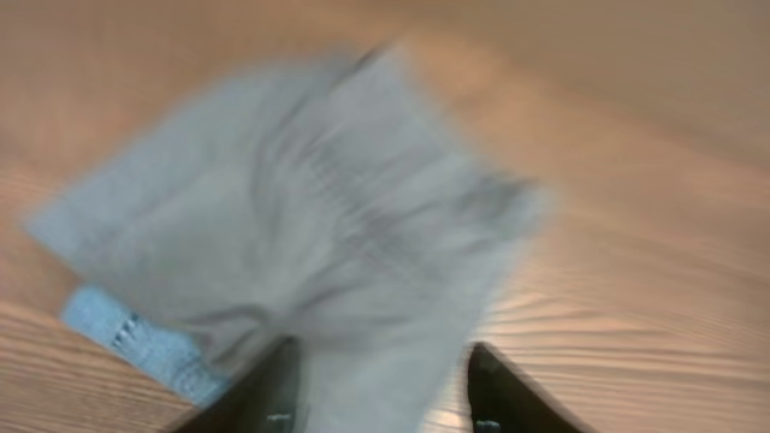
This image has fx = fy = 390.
Along the approach direction, how far is the point near (x=137, y=343) past the fingertips?
=> 0.122 m
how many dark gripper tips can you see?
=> there are two.
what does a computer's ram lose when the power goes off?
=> the data stored in it
If you want to line up with the point near (x=137, y=343), is it a left or a right move?
=> left
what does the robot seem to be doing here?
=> it looks like it's handling or about to grab some fabric, maybe to fold or move it.
How far do I shift left or right to line up with the point near (x=325, y=229)?
=> left by 0.041 m
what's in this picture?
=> a blurry close-up of a crumpled grey cloth item with a bit of brighter blue fabric at its lower left, lying on a wood-grain surface with two dark gripper tips at the bottom edge.
